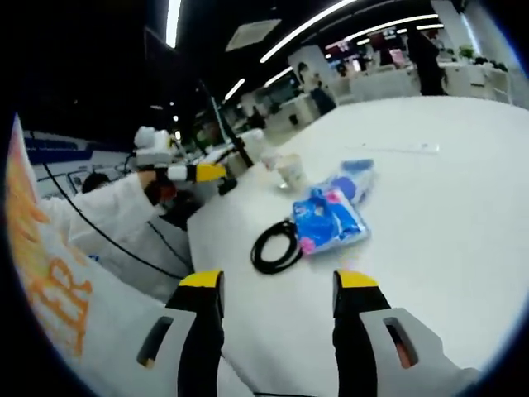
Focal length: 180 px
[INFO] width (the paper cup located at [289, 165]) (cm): 6
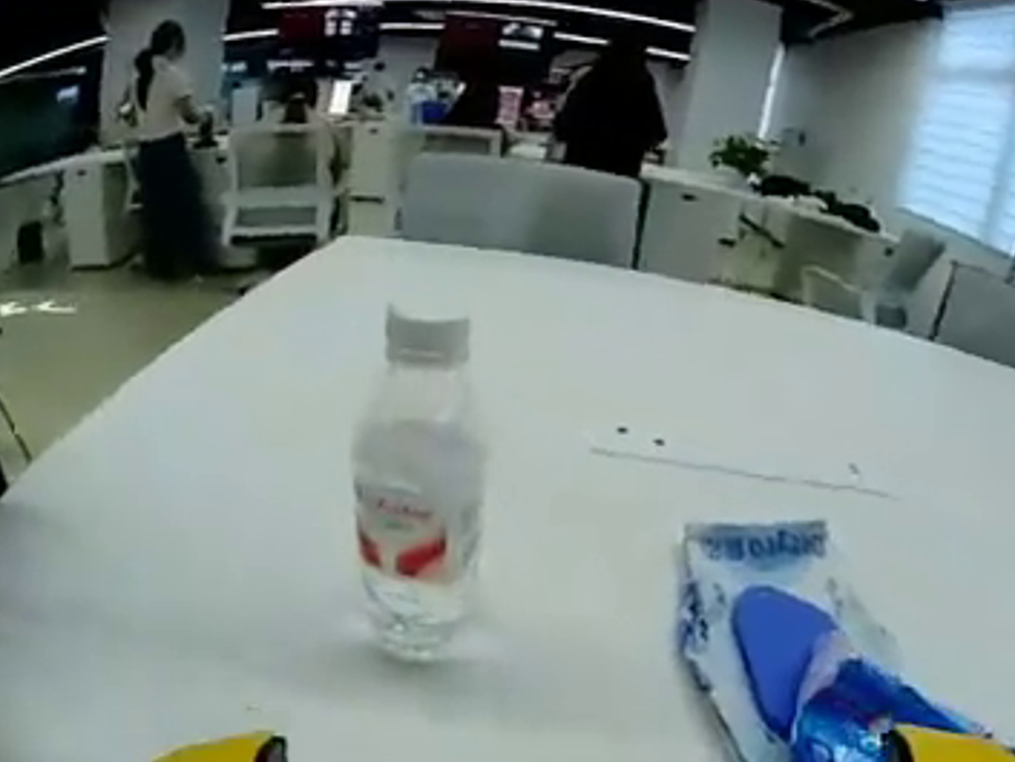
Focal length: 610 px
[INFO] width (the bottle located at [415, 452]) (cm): 5
